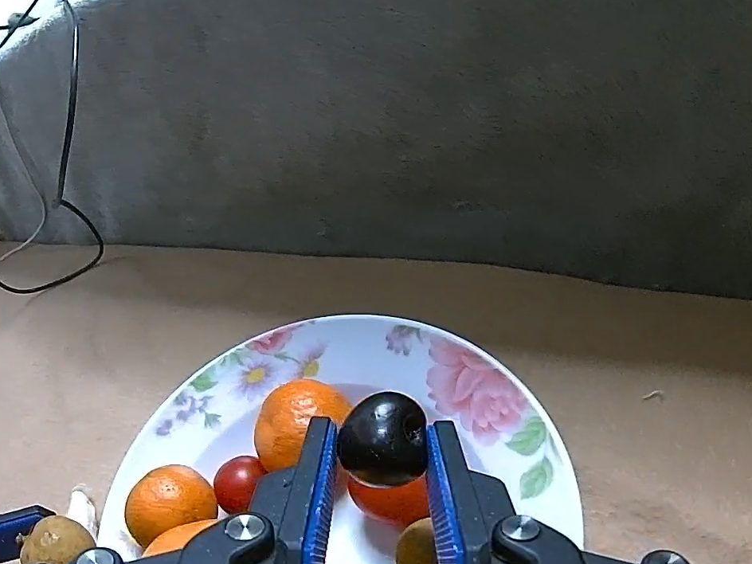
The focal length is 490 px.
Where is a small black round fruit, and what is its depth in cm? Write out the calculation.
Position in the image: (381, 434)
Edges: (381, 392), (381, 486)
Size in pixels = 486 - 392 = 94 px
Physical size: about 2.3 cm
Distance = focal length * physical size / size in pixels = 490 * 2.3 / 94 = 12.0 cm
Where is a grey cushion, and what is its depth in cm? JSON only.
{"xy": [648, 68], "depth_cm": 13.3}
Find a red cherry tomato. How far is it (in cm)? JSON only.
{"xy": [236, 481], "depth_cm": 17.4}
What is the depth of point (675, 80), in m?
0.131
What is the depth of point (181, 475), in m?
0.162
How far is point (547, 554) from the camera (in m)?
0.070
